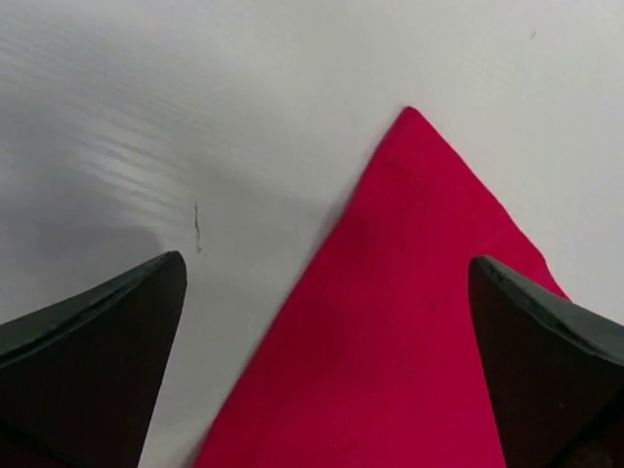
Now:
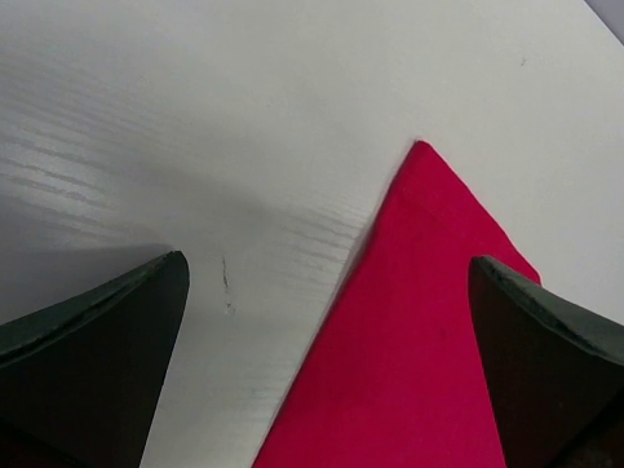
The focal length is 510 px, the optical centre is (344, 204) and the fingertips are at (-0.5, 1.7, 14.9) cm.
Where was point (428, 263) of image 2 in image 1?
[414, 232]
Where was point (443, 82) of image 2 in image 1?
[438, 50]
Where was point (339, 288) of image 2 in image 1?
[314, 248]
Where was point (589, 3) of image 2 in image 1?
out of view
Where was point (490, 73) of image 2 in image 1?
[493, 43]
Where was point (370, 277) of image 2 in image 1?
[348, 241]
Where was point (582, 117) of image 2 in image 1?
[600, 94]
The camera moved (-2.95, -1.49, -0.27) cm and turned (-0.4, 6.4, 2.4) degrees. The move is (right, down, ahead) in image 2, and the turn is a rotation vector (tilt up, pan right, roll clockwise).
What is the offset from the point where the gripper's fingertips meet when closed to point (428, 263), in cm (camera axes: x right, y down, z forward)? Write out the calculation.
Match in image 1: (414, 232)
Lens distortion: small
With the camera's turn undone = (414, 232) rotated by (0.4, -6.4, -2.4) degrees = (358, 226)
Shift in x = 358 - 428 = -70 px
Pixels from centre = 358 - 344 = 14 px
Depth = (focal length * move right - pixels from centre * move ahead) / shift = (510 * (-2.95) - 14 * (-0.27)) / (-70) = (-1504.5 - (-3.78)) / (-70) = -1500.72 / (-70) = 21.4 cm
Right of the camera = (x - centre x) * depth / focal length = (428 - 344) * 21.4 / 510 = 3.5 cm
Down from the camera = (y - centre y) * depth / focal length = (263 - 204) * 21.4 / 510 = 2.5 cm
Offset = (right, down, depth) - fingertips = (3.5, 2.5, 21.4) - (-0.5, 1.7, 14.9) = (4.0, 0.8, 6.5) cm
Would the fingertips close on that exact spot? no
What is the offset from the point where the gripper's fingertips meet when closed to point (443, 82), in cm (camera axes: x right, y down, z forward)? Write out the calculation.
Match in image 1: (438, 50)
Lens distortion: small
With the camera's turn undone = (438, 50) rotated by (0.4, -6.4, -2.4) degrees = (374, 46)
Shift in x = 374 - 443 = -69 px
Pixels from centre = 374 - 344 = 30 px
Depth = (focal length * move right - pixels from centre * move ahead) / shift = (510 * (-2.95) - 30 * (-0.27)) / (-69) = (-1504.5 - (-8.1)) / (-69) = -1496.4 / (-69) = 21.7 cm
Right of the camera = (x - centre x) * depth / focal length = (443 - 344) * 21.7 / 510 = 4.2 cm
Down from the camera = (y - centre y) * depth / focal length = (82 - 204) * 21.7 / 510 = -5.2 cm
Offset = (right, down, depth) - fingertips = (4.2, -5.2, 21.7) - (-0.5, 1.7, 14.9) = (4.7, -6.9, 6.8) cm
Would the fingertips close on that exact spot? no
